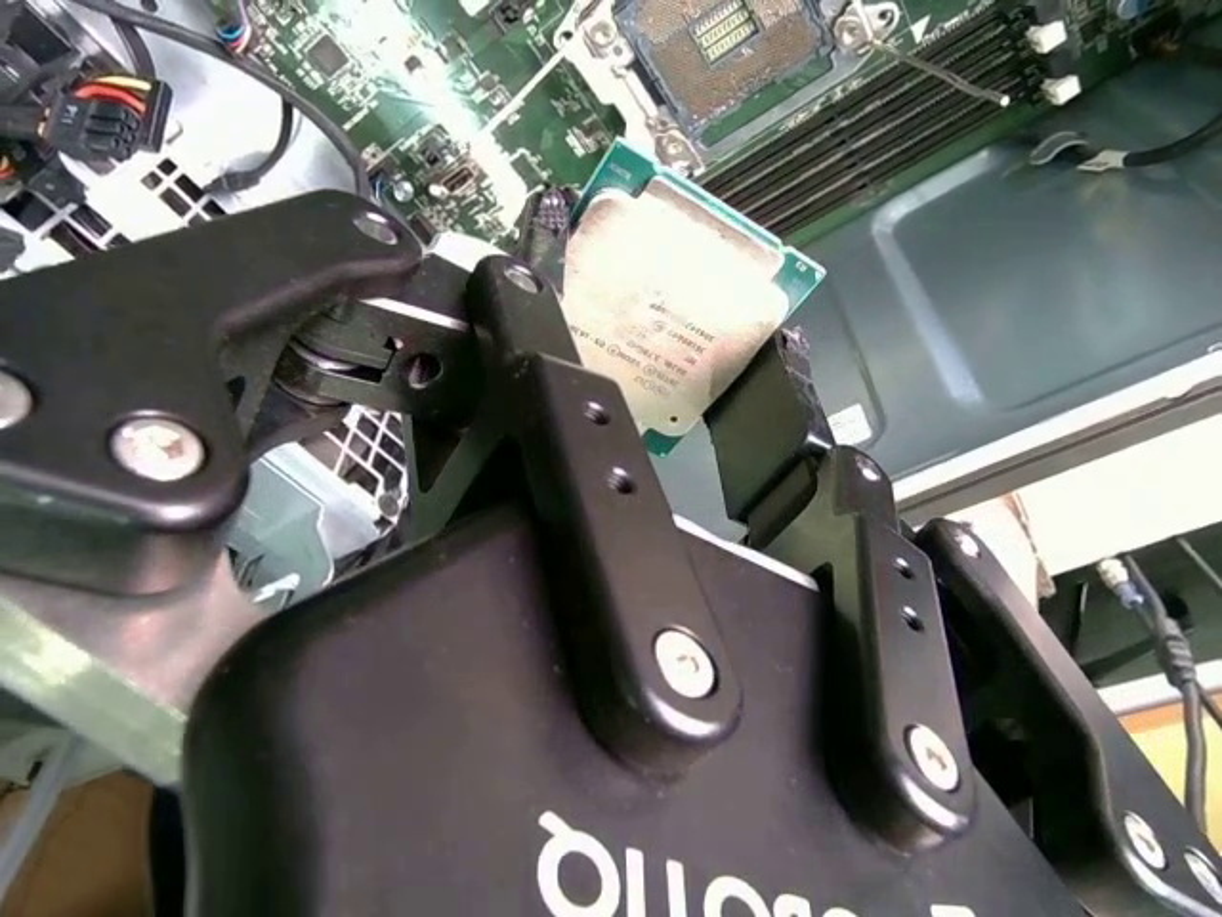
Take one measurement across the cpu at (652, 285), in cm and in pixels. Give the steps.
Real span ≈ 4.5 cm
Edge pixels: (573, 215), (745, 367)
Span in the image = √((745 - 573)² + (367 - 215)²) = 230 px
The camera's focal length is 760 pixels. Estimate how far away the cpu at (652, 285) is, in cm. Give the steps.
Depth = focal length × real span / span in the image = 760 × 4.5 / 230 = 14.9 cm
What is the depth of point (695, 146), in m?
0.285
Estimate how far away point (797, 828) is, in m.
0.069
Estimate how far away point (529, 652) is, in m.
0.071
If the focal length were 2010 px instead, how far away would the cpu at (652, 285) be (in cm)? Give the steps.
Depth = focal length × real span / span in the image = 2010 × 4.5 / 230 = 39.3 cm
